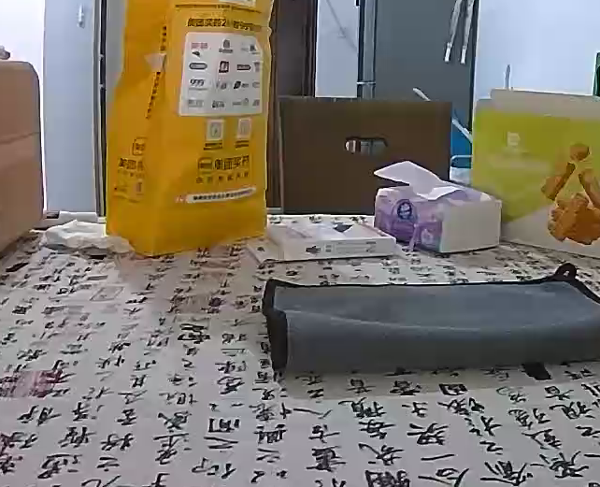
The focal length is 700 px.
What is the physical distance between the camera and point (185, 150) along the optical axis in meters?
0.777

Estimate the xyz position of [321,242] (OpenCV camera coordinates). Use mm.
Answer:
(24, -1, 776)

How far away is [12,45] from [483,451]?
305.6 centimetres

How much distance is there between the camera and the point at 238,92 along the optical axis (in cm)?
79.5

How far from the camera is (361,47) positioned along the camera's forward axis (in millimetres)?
3506

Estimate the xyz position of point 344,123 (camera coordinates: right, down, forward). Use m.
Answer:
(0.098, -0.274, 1.583)

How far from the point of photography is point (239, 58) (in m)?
0.784

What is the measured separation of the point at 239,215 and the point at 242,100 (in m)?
0.143

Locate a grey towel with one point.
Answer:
[456,324]

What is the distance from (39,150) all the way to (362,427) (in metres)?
0.704

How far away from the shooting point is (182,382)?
45.4 cm

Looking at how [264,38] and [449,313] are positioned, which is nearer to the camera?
[449,313]

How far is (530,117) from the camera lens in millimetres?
836

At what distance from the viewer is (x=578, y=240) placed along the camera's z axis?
81.8cm

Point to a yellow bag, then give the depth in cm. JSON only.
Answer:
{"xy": [188, 119], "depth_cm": 76.9}

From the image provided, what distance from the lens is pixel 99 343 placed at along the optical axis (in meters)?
0.524

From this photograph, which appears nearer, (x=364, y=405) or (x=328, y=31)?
(x=364, y=405)

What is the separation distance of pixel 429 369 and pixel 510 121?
48.7cm

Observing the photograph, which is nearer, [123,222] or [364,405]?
[364,405]
